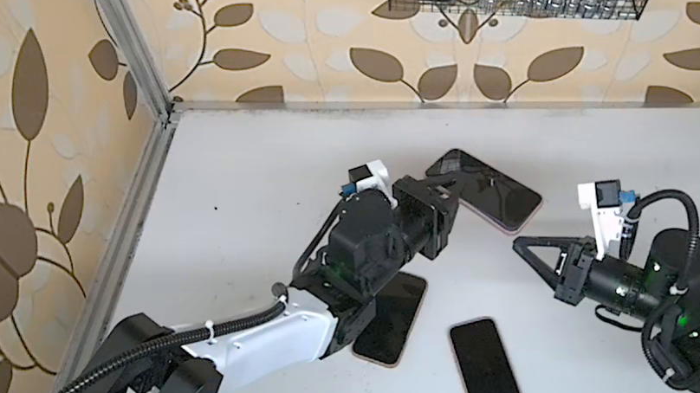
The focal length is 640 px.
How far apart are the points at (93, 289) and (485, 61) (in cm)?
77.9
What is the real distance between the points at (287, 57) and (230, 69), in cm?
11.5
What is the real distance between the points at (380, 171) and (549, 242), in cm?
22.8
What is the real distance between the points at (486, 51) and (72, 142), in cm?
70.1
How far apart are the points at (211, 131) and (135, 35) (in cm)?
21.6
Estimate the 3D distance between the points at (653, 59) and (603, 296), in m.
0.610
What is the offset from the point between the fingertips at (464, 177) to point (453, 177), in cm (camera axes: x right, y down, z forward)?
-1.5, -0.1, -1.1
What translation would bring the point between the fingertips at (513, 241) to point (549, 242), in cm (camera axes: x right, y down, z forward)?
3.9, -0.3, -3.5
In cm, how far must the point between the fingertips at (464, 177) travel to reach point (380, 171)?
10.9
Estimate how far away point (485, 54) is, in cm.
117.7
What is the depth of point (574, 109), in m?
1.212
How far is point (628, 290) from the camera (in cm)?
72.2
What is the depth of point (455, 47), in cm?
116.3
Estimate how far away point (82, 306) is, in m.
1.015
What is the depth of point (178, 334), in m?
0.499
